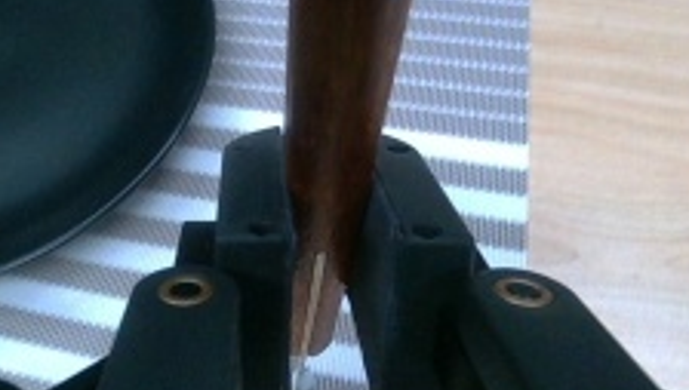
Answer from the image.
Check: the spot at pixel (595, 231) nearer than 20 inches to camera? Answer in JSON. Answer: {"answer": true}
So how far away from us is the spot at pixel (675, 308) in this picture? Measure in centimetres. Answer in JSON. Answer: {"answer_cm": 24.0}
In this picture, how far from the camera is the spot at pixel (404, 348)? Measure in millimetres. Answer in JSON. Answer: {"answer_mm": 83}
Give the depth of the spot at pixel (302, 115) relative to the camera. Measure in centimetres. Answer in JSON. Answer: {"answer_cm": 7.5}
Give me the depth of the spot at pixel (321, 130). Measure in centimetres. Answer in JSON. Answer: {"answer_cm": 7.5}
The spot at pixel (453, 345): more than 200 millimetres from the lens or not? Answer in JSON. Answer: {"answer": false}
